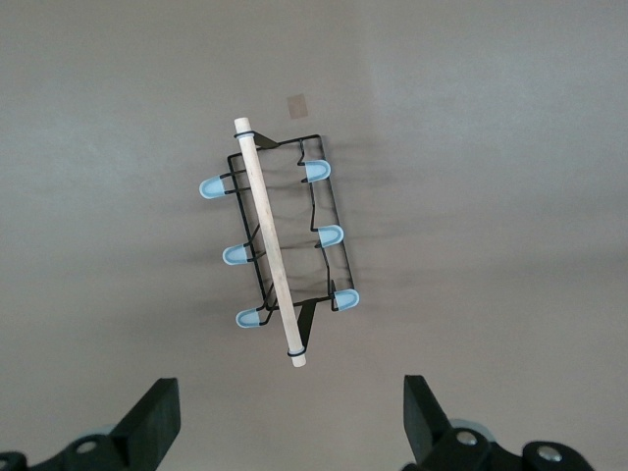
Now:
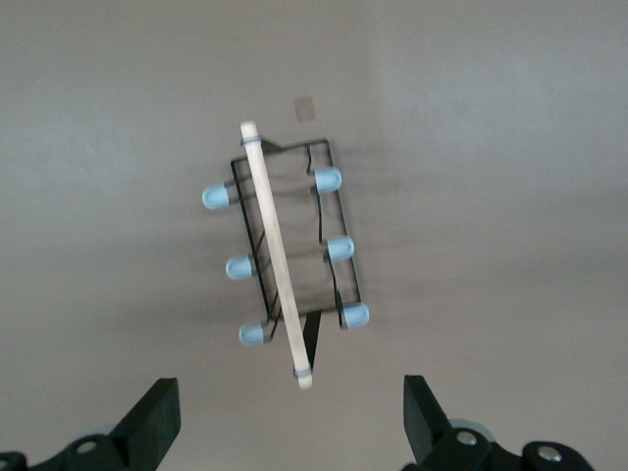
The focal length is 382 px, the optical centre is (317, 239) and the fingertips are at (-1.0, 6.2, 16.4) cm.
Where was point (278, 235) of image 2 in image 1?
[271, 224]
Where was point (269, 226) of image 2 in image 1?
[262, 215]
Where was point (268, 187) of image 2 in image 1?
[261, 178]
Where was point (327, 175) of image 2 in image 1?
[316, 166]
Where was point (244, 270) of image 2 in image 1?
[240, 256]
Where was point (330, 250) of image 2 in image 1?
[321, 237]
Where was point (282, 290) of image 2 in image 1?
[275, 275]
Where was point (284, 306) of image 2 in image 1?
[277, 290]
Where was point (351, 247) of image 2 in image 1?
[341, 234]
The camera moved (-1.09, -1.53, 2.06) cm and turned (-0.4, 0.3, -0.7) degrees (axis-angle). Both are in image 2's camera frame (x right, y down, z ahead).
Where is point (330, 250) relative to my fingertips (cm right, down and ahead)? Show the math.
Same point in image 1: (321, 237)
Lens distortion: small
Without the rotation = (321, 237) rotated by (0.4, -0.3, 0.7) degrees = (319, 234)
Parallax in y = 234 - 250 = -16 px
Pixels from centre = 234 - 239 = -5 px
Depth = (focal length * move down - pixels from centre * move ahead) / parallax = (382 * (-1.53) - (-5) * 2.06) / (-16) = (-584.46 - (-10.3)) / (-16) = -574.16 / (-16) = 35.9 cm
Right of the camera = (x - centre x) * depth / focal length = (330 - 317) * 35.9 / 382 = 1.2 cm
Down from the camera = (y - centre y) * depth / focal length = (250 - 239) * 35.9 / 382 = 1.0 cm
From the fingertips = (right, down, depth) - fingertips = (1.2, 1.0, 35.9) - (-1.0, 6.2, 16.4) = (2.2, -5.2, 19.5) cm
Between the fingers? no
